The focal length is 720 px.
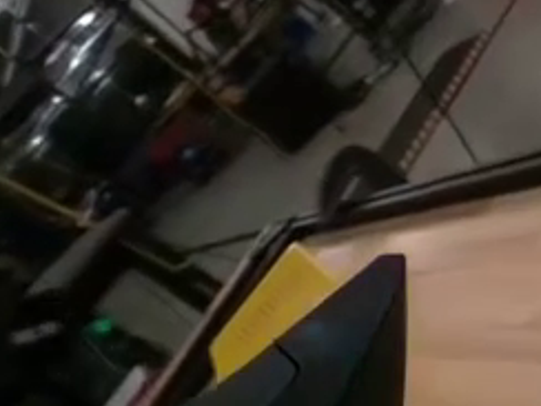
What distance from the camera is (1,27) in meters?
4.88

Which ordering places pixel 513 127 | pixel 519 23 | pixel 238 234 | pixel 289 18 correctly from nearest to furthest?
1. pixel 513 127
2. pixel 519 23
3. pixel 238 234
4. pixel 289 18

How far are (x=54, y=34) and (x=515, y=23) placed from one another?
117.86 inches

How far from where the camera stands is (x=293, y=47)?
465.0cm

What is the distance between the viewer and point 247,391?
6.7cm

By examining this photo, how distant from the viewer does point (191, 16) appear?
4877mm

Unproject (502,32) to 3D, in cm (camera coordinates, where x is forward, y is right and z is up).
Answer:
(327.8, 110.0, 81.7)

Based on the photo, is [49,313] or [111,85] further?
[111,85]

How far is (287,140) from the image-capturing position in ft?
15.41

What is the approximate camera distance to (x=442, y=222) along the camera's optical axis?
1.839ft

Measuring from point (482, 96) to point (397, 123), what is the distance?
68.3 cm

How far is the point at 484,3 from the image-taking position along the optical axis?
12.280ft

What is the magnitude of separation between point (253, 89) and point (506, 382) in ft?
14.30

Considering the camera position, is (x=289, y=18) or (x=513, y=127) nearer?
(x=513, y=127)

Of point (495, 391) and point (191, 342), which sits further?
point (191, 342)

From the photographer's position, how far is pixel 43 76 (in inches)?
193.71

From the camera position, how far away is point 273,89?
15.247 feet

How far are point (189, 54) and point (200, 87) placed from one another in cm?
23.2

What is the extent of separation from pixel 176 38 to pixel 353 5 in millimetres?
1180

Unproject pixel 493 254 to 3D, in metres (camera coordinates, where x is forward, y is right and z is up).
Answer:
(0.465, 0.148, -0.035)

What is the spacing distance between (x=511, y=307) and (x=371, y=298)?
35.1 centimetres

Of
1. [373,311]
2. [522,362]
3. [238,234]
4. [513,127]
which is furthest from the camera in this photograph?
[238,234]

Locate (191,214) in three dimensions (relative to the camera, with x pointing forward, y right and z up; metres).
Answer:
(5.600, -0.544, -0.074)
